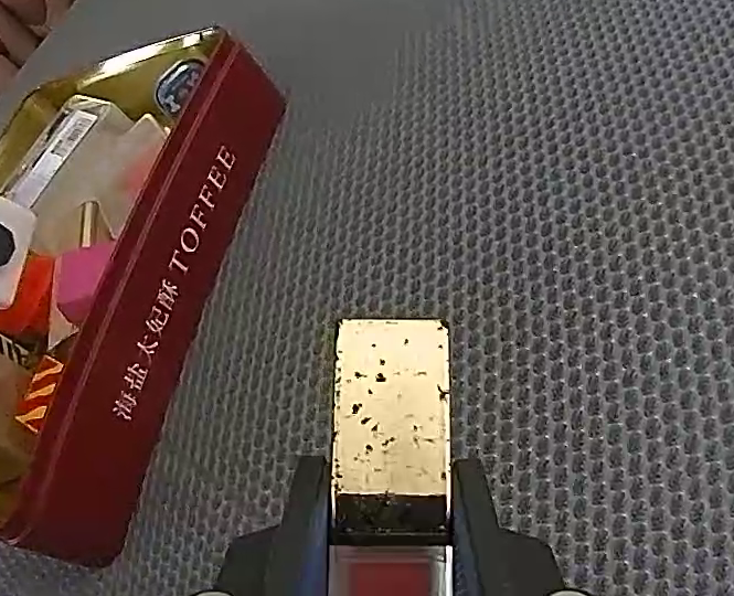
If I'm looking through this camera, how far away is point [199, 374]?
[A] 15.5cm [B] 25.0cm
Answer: B
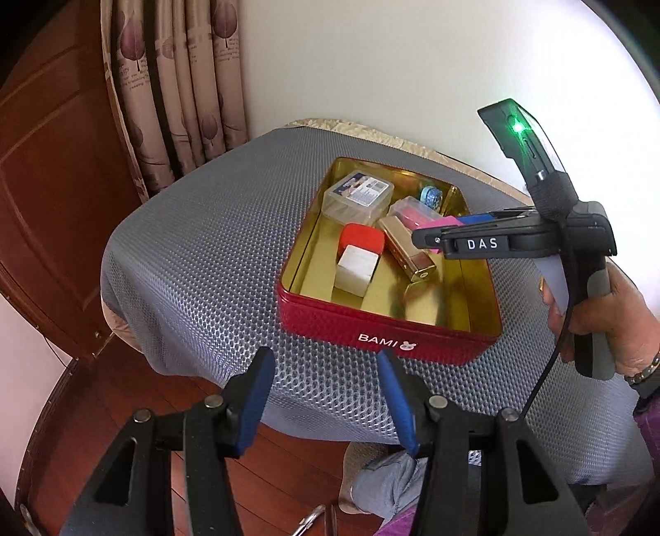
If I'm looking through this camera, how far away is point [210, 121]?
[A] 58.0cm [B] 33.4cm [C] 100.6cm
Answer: A
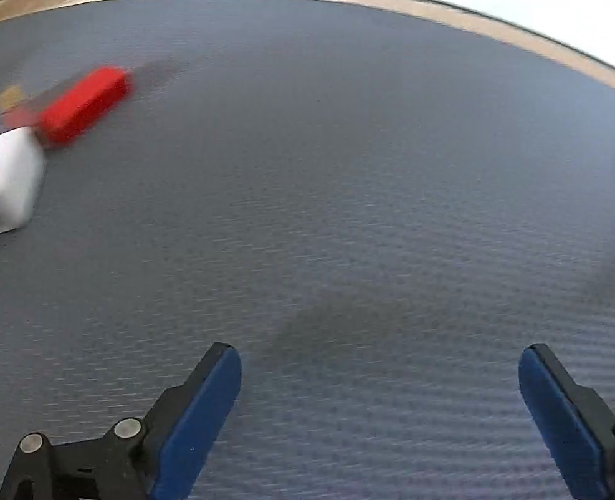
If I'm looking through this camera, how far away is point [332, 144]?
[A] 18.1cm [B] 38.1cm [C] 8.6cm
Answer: A
